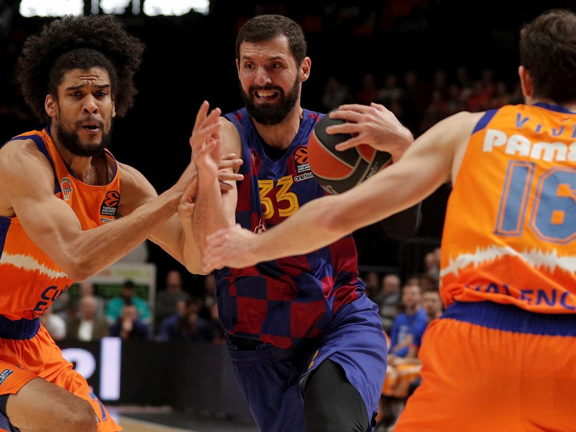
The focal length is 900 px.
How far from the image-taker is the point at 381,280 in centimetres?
1368

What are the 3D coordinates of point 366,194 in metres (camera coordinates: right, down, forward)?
(0.26, -0.07, 2.98)

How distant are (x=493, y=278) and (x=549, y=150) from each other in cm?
44

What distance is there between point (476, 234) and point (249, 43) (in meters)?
2.05

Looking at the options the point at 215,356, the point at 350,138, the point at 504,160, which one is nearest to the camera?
the point at 504,160

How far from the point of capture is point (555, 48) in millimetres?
2894

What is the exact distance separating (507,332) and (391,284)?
8746 mm

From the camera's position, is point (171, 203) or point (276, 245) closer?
point (276, 245)

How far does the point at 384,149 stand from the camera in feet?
12.3

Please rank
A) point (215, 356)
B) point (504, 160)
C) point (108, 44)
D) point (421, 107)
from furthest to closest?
point (421, 107) > point (215, 356) > point (108, 44) > point (504, 160)

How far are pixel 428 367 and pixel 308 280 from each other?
4.99ft

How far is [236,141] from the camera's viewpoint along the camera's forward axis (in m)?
4.50

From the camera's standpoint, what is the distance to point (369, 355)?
4311mm

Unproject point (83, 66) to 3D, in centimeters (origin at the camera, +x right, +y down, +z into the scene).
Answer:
(-106, -78, 468)

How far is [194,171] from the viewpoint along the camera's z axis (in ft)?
13.7

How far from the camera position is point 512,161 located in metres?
2.86

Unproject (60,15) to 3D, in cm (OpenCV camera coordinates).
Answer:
(-516, -454, 2045)

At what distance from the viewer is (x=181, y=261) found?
4900mm

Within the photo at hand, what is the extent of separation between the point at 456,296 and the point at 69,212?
80.6 inches

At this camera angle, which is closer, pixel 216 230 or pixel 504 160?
pixel 504 160

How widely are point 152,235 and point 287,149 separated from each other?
894mm

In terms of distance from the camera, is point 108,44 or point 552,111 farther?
point 108,44

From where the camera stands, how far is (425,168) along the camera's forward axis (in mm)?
2967
